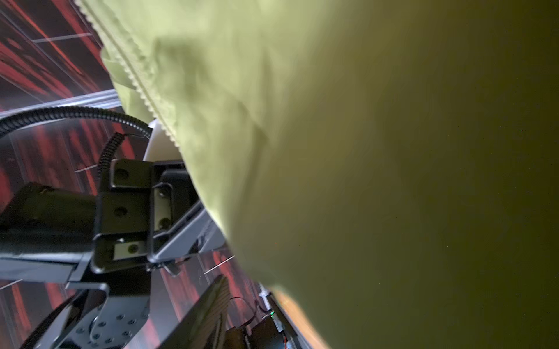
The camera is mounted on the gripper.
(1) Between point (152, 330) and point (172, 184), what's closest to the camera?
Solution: point (172, 184)
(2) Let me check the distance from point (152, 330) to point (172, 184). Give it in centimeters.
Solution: 71.4
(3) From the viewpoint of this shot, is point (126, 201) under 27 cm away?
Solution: yes
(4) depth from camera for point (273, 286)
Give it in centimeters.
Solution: 8.0
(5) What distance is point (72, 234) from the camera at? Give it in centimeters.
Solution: 15.4
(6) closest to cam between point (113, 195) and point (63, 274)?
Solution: point (113, 195)
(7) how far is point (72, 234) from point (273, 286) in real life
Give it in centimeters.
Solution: 18.0
